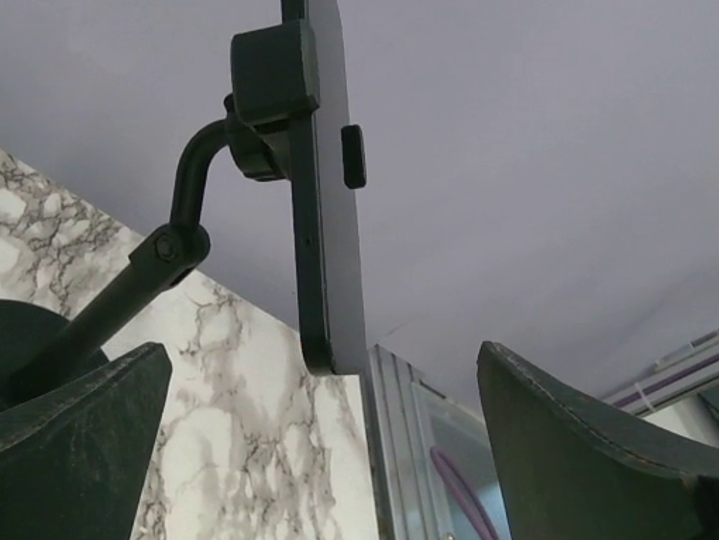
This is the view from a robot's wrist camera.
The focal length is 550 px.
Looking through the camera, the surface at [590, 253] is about 54.0 cm away.
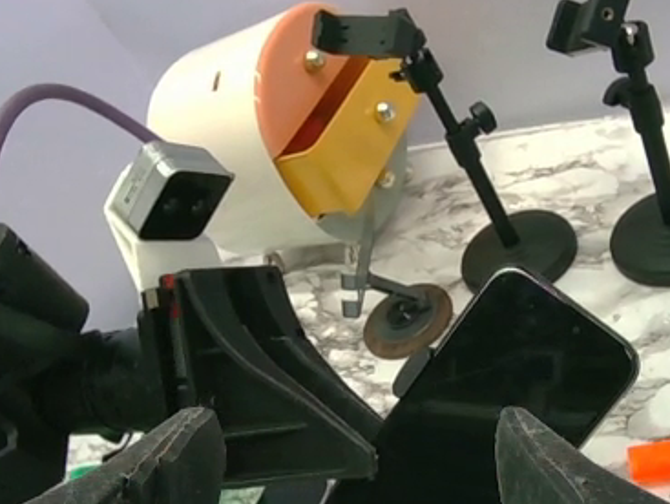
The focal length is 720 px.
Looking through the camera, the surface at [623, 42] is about 48.5 cm away.
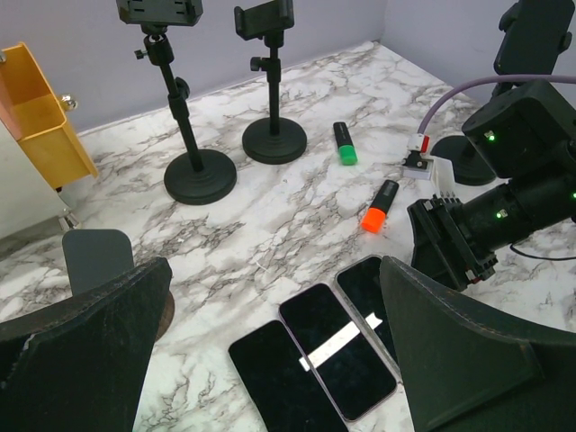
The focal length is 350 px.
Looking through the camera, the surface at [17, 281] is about 44.3 cm away.
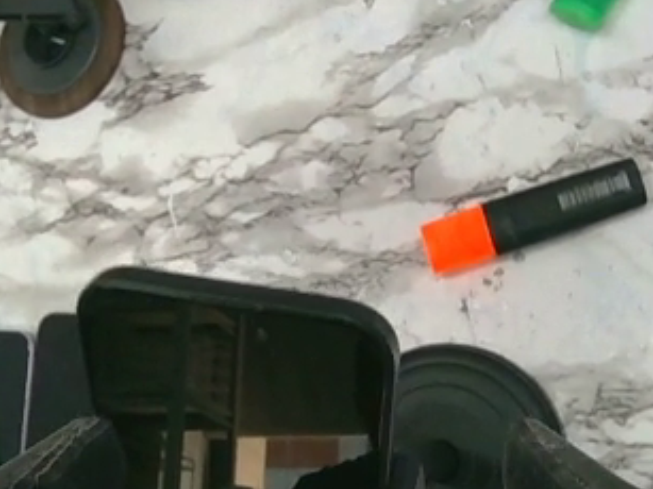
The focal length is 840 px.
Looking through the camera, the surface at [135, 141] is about 50.6 cm away.
